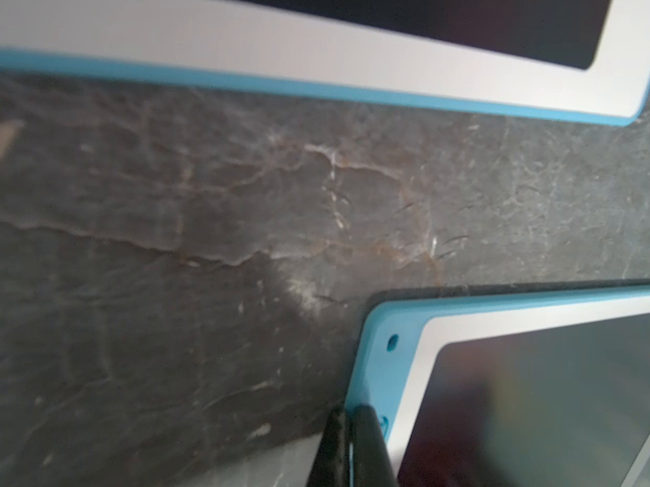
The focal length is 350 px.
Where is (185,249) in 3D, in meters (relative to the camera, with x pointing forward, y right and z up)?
(0.065, -0.025, -0.001)

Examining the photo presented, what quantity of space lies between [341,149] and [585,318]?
0.118m

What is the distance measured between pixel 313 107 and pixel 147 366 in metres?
0.056

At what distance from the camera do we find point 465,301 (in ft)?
0.323

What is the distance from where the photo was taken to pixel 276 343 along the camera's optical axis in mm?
81

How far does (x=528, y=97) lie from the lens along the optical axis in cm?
8.0

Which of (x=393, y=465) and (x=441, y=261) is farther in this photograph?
(x=393, y=465)

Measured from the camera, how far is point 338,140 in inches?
2.68

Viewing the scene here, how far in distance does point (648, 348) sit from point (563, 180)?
0.132m

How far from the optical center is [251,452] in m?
0.091

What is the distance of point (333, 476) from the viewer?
71 millimetres

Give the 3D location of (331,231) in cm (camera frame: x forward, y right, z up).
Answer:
(7.5, 0.2, 0.2)

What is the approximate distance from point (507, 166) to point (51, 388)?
106mm

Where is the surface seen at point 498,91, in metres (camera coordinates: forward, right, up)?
(0.076, 0.039, 0.032)

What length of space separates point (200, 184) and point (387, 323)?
0.173 feet

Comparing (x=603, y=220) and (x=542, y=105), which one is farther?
(x=603, y=220)

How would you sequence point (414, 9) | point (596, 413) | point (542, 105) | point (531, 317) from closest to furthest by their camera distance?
point (414, 9)
point (542, 105)
point (531, 317)
point (596, 413)

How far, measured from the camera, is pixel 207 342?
0.074 m

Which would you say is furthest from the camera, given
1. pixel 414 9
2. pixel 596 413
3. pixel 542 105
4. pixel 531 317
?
pixel 596 413

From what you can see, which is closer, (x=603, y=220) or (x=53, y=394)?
(x=53, y=394)

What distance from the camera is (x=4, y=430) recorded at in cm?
6.5

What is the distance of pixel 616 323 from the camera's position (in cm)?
13.9
